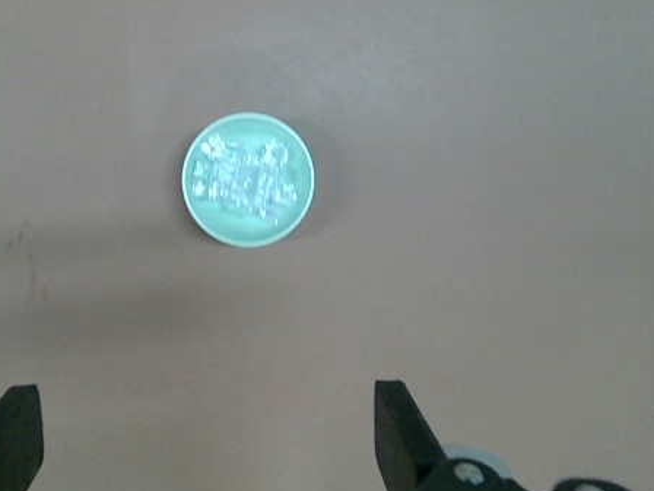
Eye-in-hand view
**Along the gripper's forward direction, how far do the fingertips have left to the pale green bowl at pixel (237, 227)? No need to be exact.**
44 centimeters.

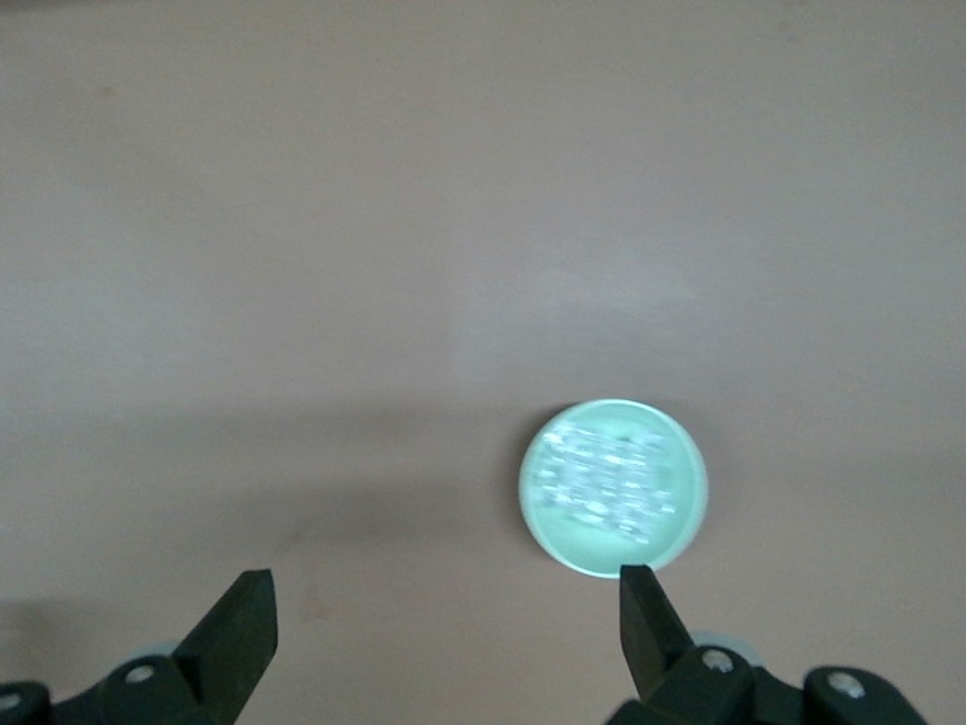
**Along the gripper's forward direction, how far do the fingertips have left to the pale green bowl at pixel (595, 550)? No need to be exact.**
28 centimeters.

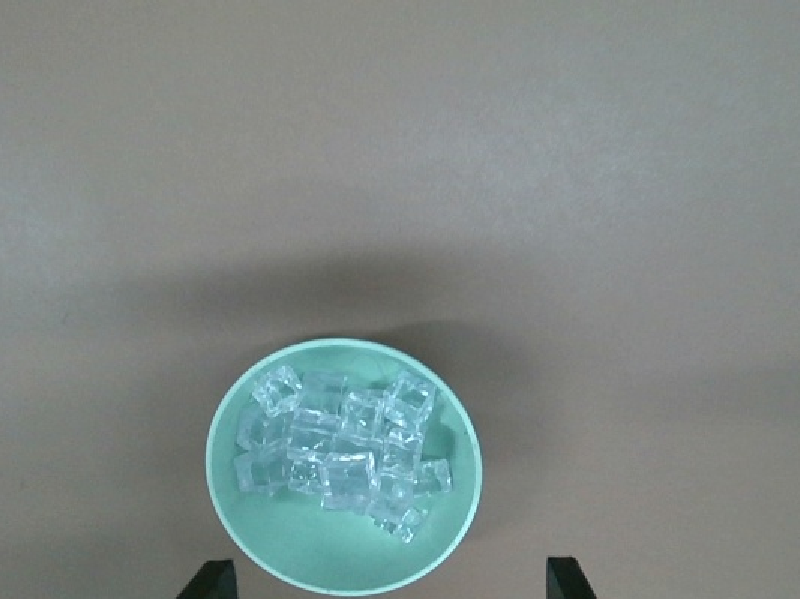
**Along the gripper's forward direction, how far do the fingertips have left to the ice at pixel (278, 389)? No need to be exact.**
14 centimeters.

